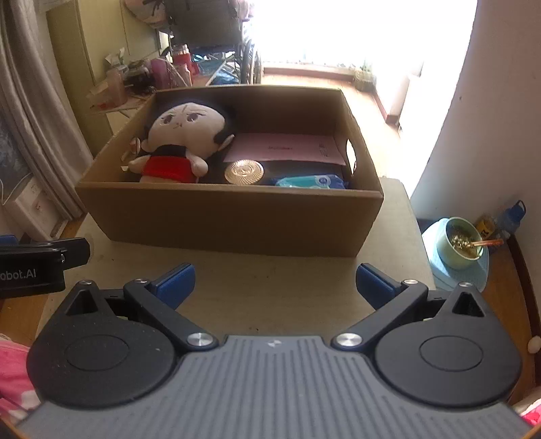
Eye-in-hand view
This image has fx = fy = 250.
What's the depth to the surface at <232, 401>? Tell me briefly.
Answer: The surface at <232, 401> is at a depth of 0.040 meters.
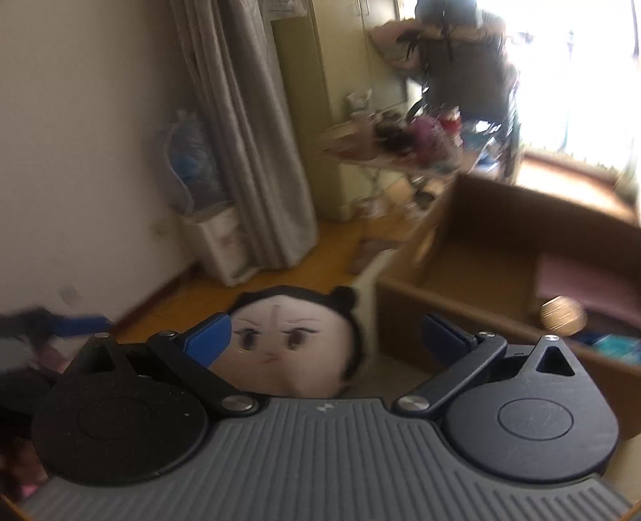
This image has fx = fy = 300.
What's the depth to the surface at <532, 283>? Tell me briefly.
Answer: The surface at <532, 283> is at a depth of 0.406 meters.
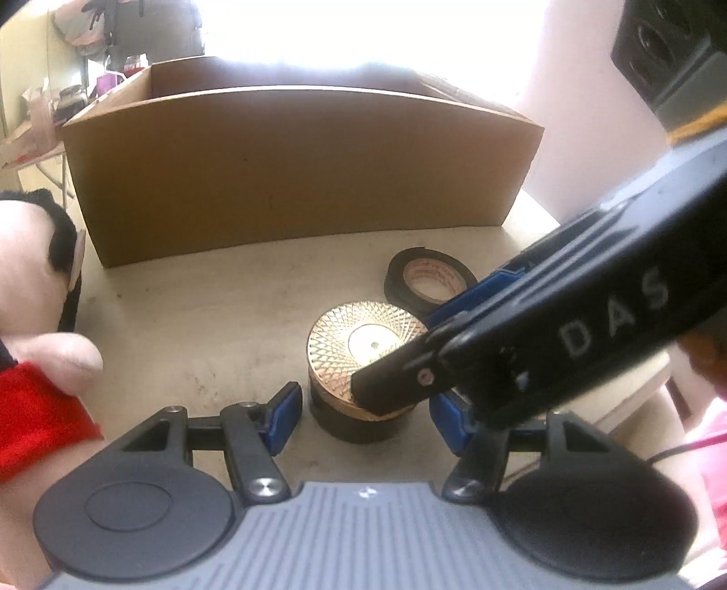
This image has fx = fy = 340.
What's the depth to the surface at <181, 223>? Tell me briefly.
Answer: The surface at <181, 223> is at a depth of 0.188 meters.
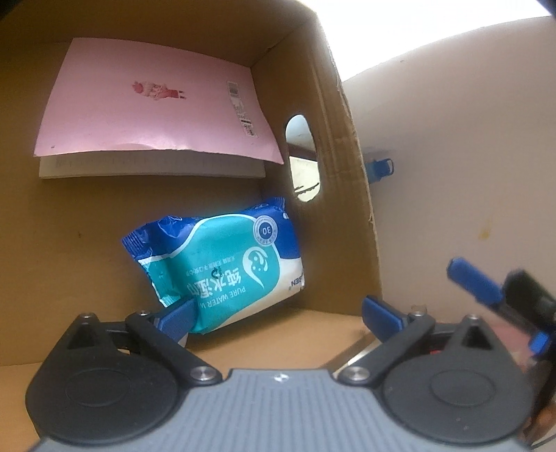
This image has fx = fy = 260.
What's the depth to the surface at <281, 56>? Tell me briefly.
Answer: The surface at <281, 56> is at a depth of 0.179 meters.
